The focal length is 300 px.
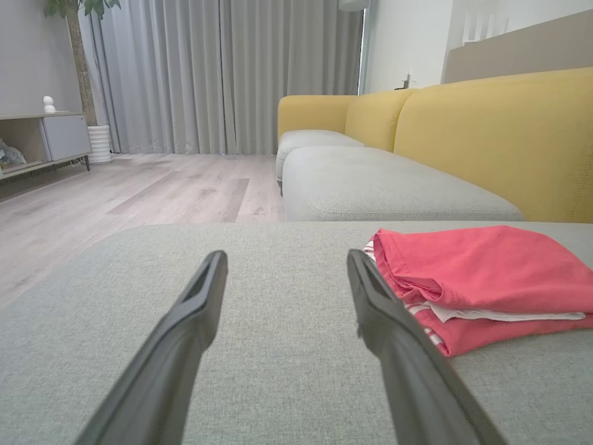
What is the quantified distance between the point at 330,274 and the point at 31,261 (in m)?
1.32

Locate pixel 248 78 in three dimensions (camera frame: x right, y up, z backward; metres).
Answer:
(-0.563, 1.670, -3.521)

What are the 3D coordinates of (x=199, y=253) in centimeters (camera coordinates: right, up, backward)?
(-12.4, -4.0, -37.8)

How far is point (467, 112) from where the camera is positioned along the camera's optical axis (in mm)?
1079

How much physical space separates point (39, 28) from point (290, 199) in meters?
3.01

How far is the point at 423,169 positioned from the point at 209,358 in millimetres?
1000

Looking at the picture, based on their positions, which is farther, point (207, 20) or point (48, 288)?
point (207, 20)

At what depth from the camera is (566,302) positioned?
250mm

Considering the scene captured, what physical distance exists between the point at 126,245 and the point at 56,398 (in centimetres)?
25.8

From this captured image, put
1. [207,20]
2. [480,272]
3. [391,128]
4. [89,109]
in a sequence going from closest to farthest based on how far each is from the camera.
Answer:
[480,272], [391,128], [89,109], [207,20]

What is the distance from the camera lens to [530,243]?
31.8 cm

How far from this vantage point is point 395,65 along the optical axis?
2501 millimetres

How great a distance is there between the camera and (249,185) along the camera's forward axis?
2.26 meters

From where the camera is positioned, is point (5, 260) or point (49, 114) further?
point (49, 114)

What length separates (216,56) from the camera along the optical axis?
3.42 metres

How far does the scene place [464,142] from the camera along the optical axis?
3.558 ft

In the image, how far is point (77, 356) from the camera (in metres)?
0.22

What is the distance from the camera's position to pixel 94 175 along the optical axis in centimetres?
245.3

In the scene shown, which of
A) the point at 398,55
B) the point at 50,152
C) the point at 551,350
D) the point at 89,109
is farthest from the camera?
the point at 89,109

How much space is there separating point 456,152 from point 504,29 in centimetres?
111.1

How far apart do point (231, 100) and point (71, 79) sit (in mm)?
1604

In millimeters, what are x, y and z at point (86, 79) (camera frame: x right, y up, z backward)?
(-2007, 1374, -2803)

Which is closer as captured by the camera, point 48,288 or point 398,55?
point 48,288
